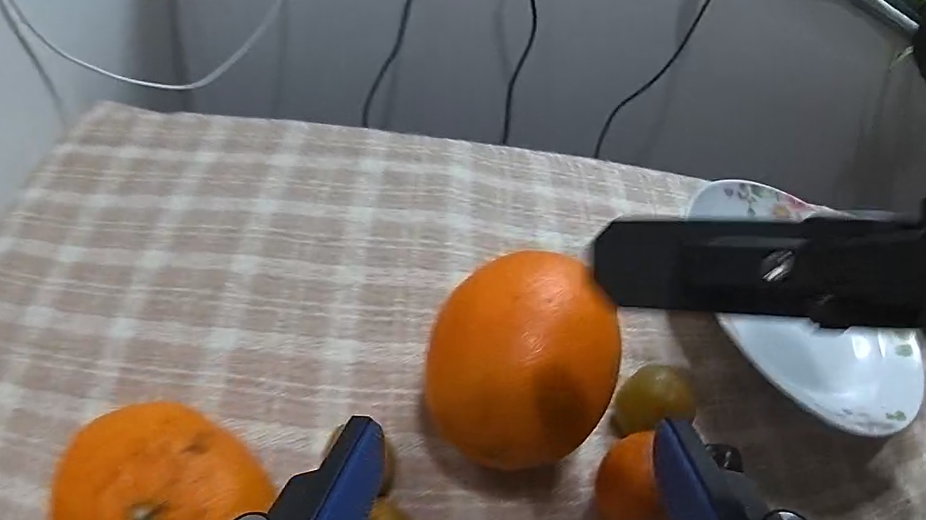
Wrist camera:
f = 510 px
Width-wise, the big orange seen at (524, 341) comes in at 2 inches.
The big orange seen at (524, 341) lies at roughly 6 inches from the camera.
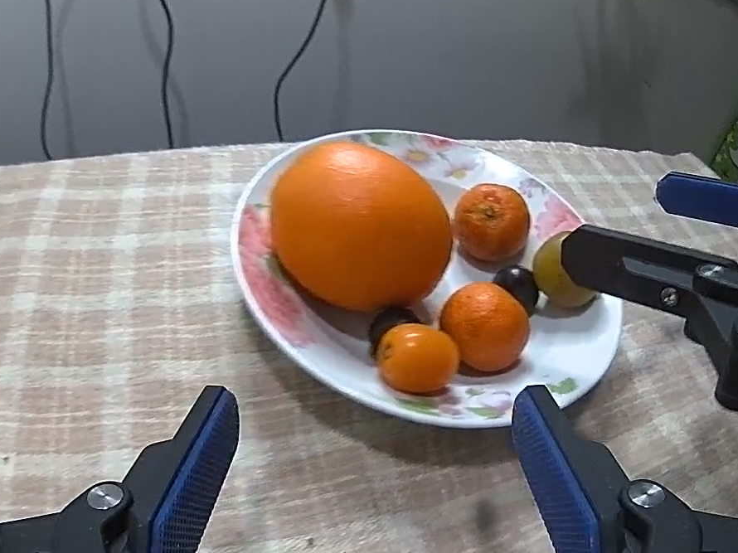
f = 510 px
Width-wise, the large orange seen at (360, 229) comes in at 3 inches.
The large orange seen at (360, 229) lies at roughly 7 inches from the camera.
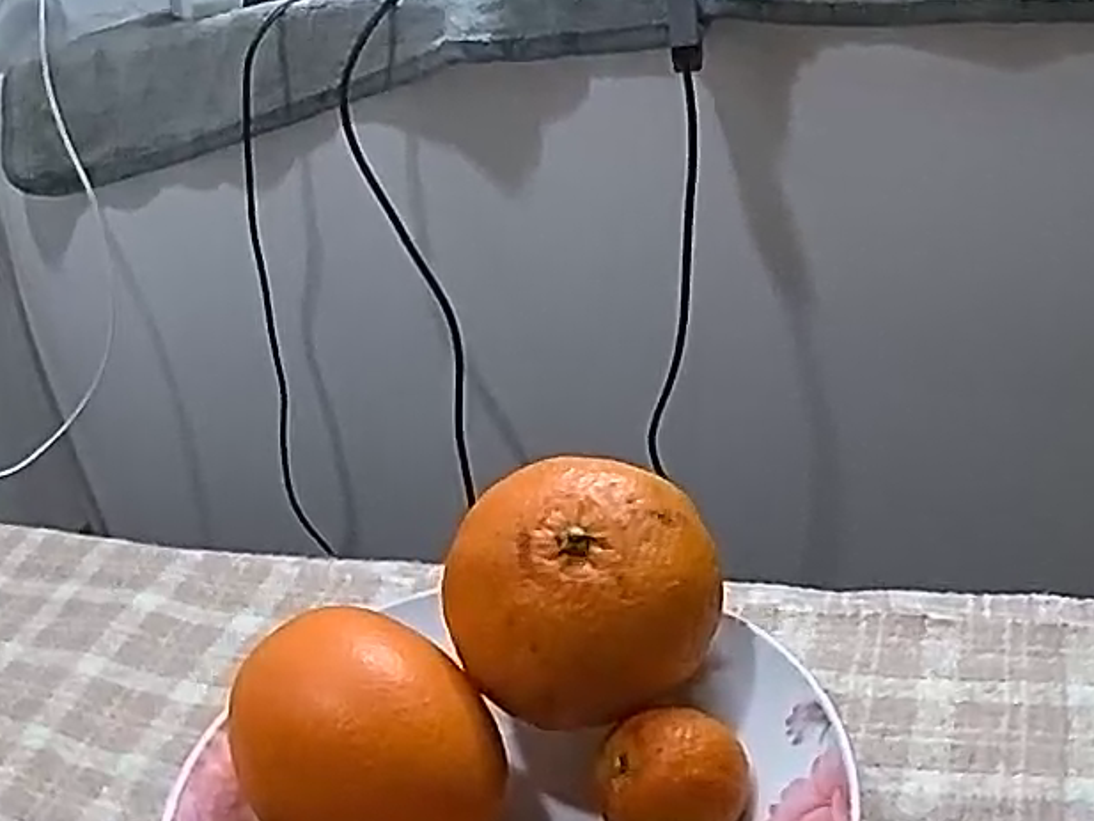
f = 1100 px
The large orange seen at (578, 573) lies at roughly 10 inches from the camera.
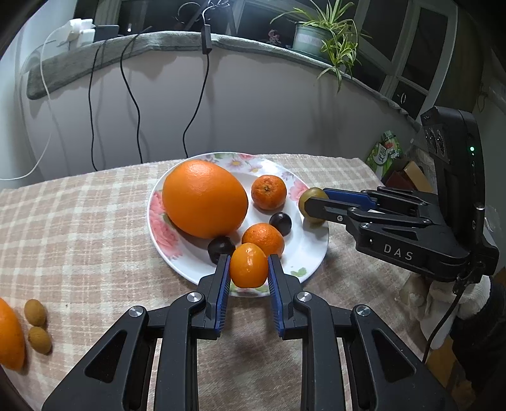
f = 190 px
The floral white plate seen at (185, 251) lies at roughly 6 inches from the camera.
